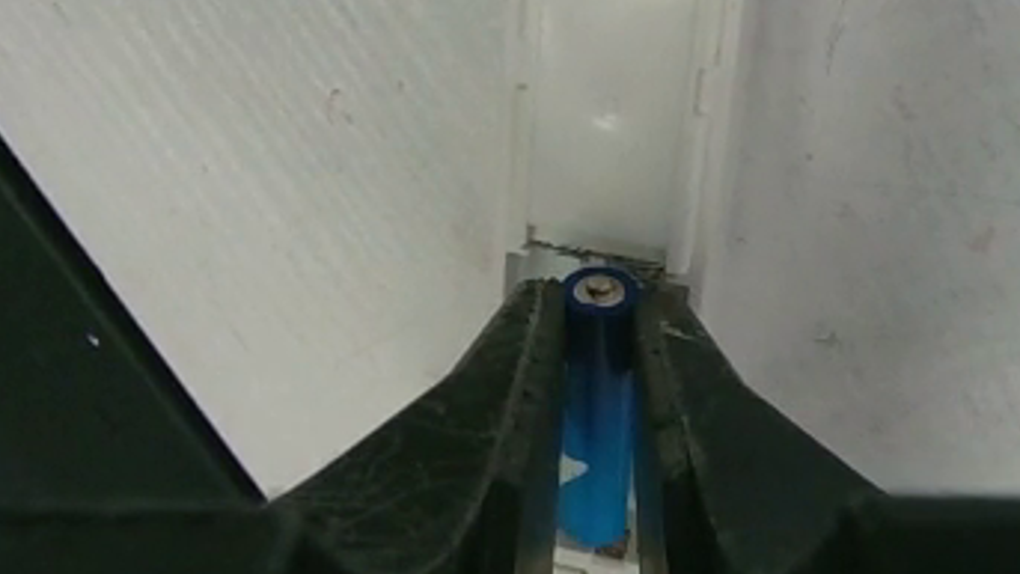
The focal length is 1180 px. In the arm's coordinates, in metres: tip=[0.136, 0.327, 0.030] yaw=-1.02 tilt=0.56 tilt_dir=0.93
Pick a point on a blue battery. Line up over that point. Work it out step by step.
Blue battery: at (602, 292)
Spot straight below the gripper: (595, 316)
Gap right in the image ~ 0.001 m
Gap up in the image ~ 0.005 m
Image right, in the arm's axes = (cos(yaw), sin(yaw)) = (cos(-1.02), sin(-1.02)) = (0.523, -0.852)
Image up, in the arm's axes = (-sin(yaw), cos(yaw)) = (0.852, 0.523)
Move = gap right * image right + gap up * image up = 0.001 * (0.523, -0.852) + 0.005 * (0.852, 0.523) = (0.005, 0.002) m
New position = tip + move = (0.136, 0.327) + (0.005, 0.002) = (0.141, 0.329) m
Length of the move = sqrt(0.005**2 + 0.002**2) = 0.005 m
Lined up before the move (within 0.02 m)? 0.005 < 0.02, so yes
